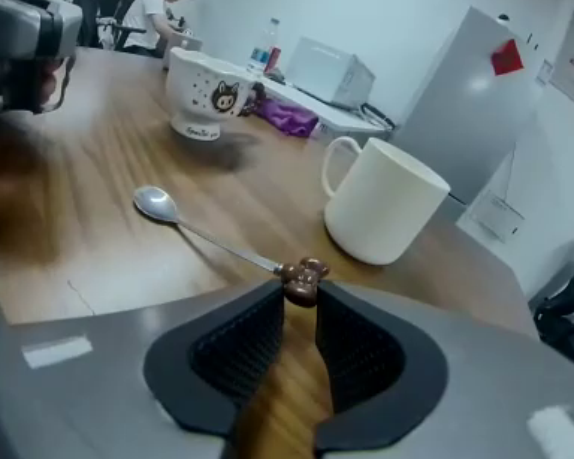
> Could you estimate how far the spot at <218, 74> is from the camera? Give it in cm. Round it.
18 cm
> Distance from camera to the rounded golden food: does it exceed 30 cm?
Rounded golden food not found
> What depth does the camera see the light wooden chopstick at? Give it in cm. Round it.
Can't see any light wooden chopstick
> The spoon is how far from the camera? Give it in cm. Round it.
14 cm
